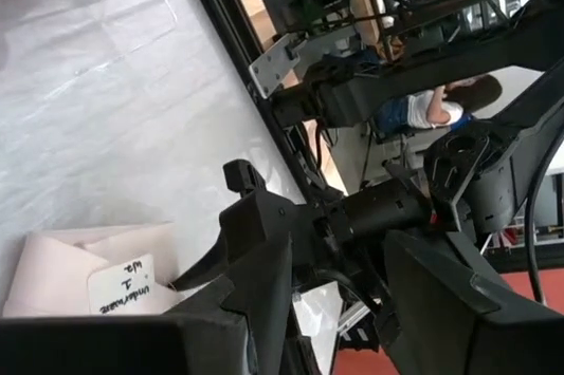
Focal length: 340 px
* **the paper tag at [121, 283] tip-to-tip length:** 5.1 cm.
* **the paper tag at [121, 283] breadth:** 3.3 cm.
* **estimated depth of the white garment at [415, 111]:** 223.1 cm.
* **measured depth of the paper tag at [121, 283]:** 27.0 cm.
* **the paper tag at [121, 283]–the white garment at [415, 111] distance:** 221.7 cm.
